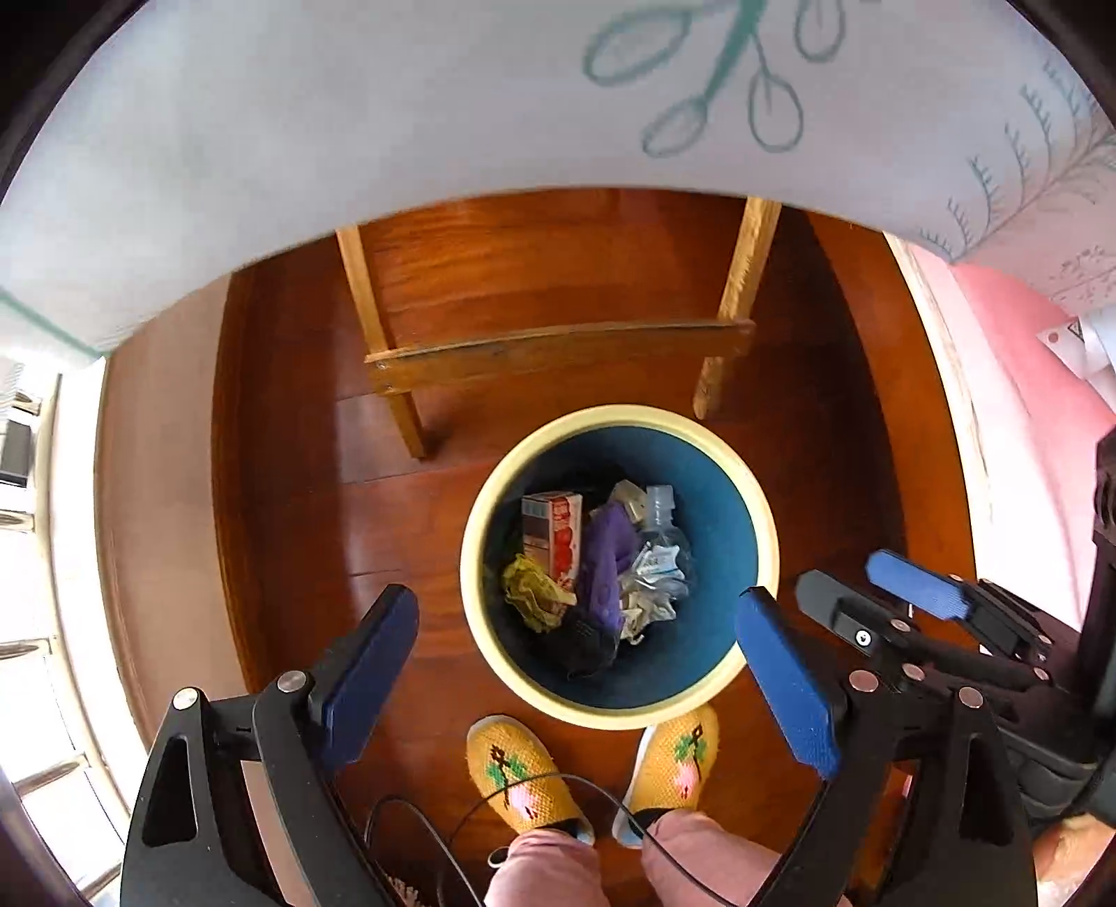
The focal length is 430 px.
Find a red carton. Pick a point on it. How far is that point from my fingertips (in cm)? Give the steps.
Where the fingertips would meet: pixel (576, 589), depth ~ 13.1 cm
Red carton: pixel (555, 529), depth ~ 41.3 cm
Ahead = object depth - fingertip depth = 41.3 - 13.1 = 28.2 cm
Right of the fingertips ~ -2.1 cm
Down from the fingertips ~ 1.6 cm
Total distance = sqrt(ahead**2 + right**2 + down**2) = sqrt(28.2**2 + (-2.1)**2 + 1.6**2) = 28.3 cm
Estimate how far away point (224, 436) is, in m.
0.440
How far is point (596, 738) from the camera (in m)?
0.514
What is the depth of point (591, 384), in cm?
57.4
